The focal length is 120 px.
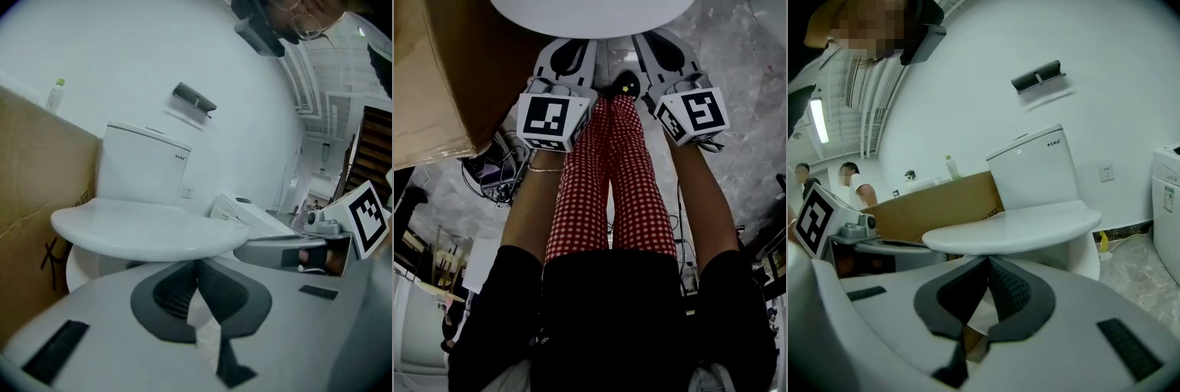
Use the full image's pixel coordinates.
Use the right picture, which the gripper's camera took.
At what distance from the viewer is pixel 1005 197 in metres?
0.54

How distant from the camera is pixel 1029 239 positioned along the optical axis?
0.09 meters

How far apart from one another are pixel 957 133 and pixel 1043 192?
0.82 metres

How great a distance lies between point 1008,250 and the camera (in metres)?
0.10

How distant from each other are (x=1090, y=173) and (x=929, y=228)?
779 millimetres

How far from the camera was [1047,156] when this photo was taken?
1.247 ft

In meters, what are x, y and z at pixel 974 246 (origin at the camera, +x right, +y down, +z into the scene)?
(-0.009, 0.046, 0.101)

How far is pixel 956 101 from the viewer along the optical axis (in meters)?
0.78

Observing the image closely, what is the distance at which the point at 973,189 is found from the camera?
0.48 m

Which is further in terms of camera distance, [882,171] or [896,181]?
[882,171]

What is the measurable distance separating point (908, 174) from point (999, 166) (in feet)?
5.08

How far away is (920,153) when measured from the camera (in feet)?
4.19

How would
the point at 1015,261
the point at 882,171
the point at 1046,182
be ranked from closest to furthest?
the point at 1015,261
the point at 1046,182
the point at 882,171

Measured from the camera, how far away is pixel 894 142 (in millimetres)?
1705

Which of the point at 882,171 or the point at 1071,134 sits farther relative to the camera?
the point at 882,171

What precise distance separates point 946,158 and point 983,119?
386 mm

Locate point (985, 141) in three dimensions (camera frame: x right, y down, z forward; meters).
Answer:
(0.006, -0.389, 0.773)
